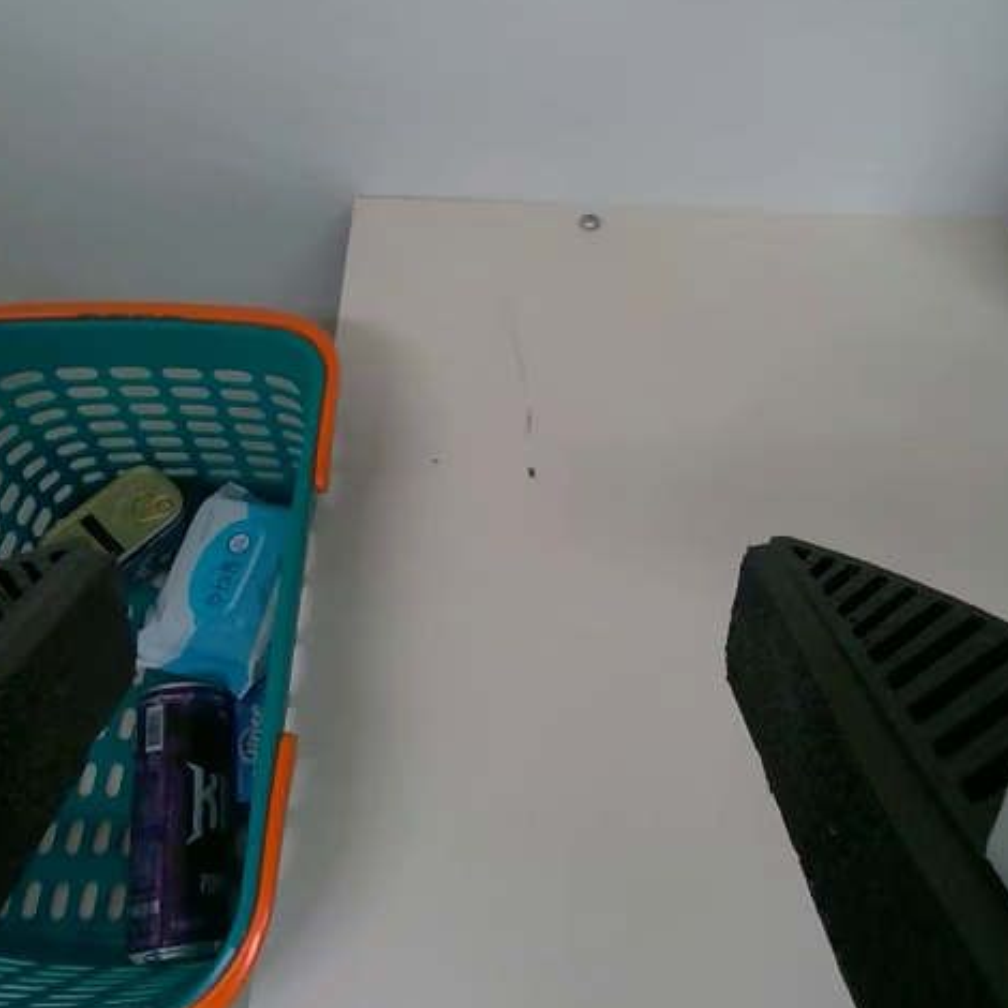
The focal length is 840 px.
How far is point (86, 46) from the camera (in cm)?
50.0
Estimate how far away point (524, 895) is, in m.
0.399
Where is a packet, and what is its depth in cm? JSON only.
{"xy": [219, 588], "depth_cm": 55.7}
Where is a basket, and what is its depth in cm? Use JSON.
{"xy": [324, 417], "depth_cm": 44.0}
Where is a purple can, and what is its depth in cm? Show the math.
Location: (183, 813)
Edges: (179, 960), (196, 682)
Span in pixels = √((196 − 179)² + (960 − 682)²) = 279 px
Actual span ≈ 15.5 cm
Distance = focal length × actual span / span in pixels = 840 × 15.5 / 279 = 46.7 cm
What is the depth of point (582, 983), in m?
0.383
